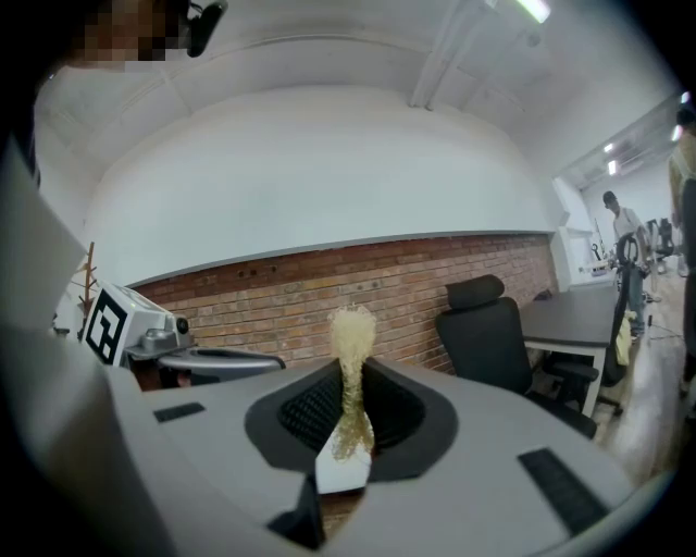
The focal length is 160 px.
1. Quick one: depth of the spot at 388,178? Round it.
Close to 34 in.
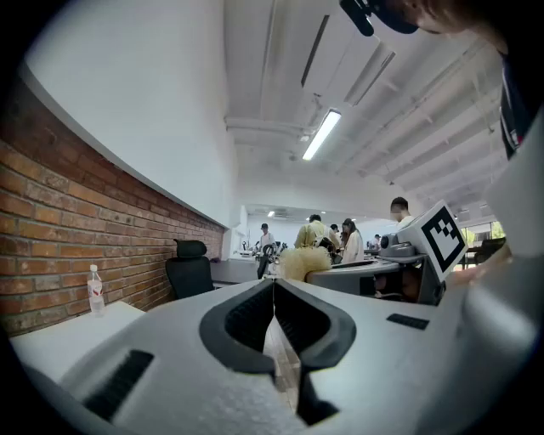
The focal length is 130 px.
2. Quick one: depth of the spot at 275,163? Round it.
Close to 130 in.
